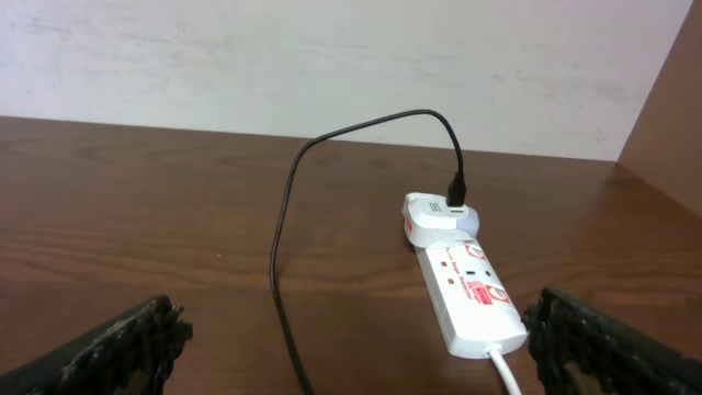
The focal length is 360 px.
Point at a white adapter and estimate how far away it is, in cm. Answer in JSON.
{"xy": [484, 329], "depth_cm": 27.2}
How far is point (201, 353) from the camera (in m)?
0.257
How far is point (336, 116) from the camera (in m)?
0.606
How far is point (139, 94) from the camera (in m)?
0.557
